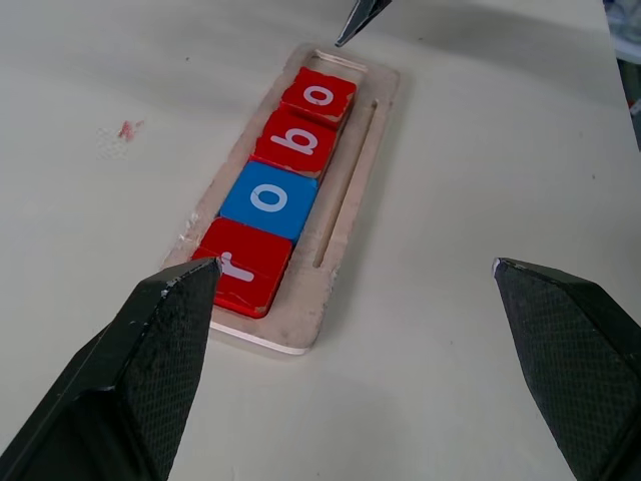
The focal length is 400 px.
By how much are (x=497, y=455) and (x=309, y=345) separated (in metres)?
0.068

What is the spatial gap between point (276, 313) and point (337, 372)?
0.094ft

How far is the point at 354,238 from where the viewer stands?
16.2 cm

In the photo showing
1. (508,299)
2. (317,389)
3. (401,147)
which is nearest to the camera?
(508,299)

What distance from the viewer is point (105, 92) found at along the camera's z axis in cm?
17.5

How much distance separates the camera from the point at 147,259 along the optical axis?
140 mm

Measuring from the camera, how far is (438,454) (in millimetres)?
122

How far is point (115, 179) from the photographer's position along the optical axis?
0.154m

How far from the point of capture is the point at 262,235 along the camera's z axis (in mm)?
143

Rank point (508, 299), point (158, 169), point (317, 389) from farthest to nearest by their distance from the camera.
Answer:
point (158, 169), point (317, 389), point (508, 299)

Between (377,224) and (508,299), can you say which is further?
(377,224)

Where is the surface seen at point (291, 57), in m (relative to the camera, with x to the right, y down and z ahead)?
(-0.017, -0.099, 0.209)

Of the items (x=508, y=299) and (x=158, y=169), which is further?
(x=158, y=169)

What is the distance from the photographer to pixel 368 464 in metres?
0.121

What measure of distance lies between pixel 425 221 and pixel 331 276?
2.09 inches

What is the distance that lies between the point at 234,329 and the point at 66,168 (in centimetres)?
9.4

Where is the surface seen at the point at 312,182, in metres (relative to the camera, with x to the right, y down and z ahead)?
(-0.004, -0.024, 0.160)

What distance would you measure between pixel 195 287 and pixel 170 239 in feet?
0.226

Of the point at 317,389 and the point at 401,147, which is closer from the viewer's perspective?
the point at 317,389

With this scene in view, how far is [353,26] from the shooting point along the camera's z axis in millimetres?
183

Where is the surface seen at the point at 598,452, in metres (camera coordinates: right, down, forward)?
(0.046, 0.035, 0.065)

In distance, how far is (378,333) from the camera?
14.3cm

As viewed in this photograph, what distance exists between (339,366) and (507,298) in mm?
63
